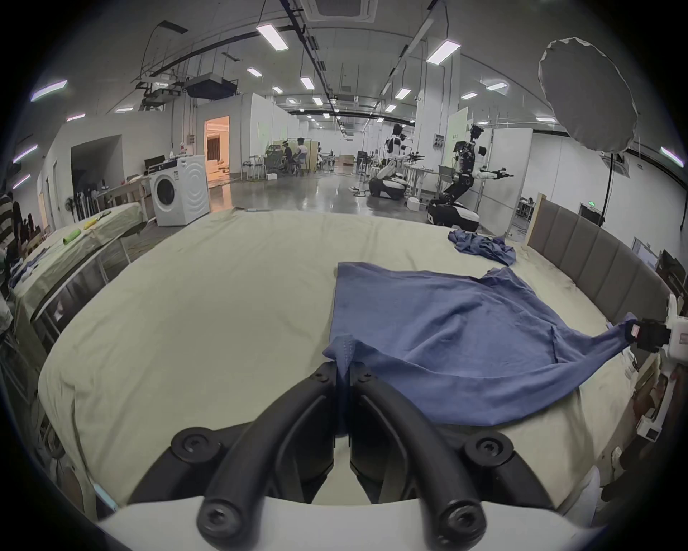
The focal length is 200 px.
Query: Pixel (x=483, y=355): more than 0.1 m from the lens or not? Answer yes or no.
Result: Yes.
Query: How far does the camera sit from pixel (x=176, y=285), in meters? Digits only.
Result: 0.38
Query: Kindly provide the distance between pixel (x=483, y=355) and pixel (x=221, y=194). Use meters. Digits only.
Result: 5.02
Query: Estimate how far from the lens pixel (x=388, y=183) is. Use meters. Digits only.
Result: 3.66
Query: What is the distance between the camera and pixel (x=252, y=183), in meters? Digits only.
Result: 4.89
